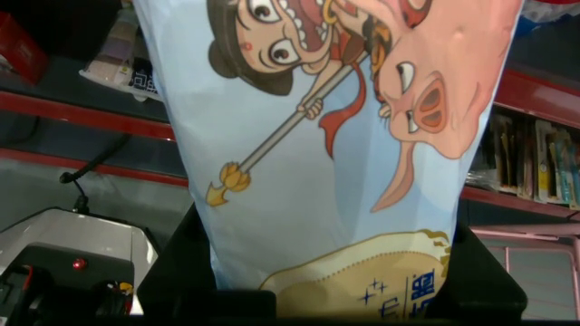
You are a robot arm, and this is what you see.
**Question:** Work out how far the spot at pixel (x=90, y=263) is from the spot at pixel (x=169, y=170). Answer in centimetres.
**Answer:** 33.9 centimetres.

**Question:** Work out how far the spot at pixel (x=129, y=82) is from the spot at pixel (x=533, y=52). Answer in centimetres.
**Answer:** 62.5 centimetres.

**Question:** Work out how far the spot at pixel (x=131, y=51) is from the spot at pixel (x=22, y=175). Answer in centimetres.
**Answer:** 70.4 centimetres.

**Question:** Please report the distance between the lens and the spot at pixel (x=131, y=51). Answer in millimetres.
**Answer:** 587 millimetres.

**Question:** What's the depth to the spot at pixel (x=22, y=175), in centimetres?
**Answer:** 94.9 centimetres.

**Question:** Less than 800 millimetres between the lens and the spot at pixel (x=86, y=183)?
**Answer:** No.

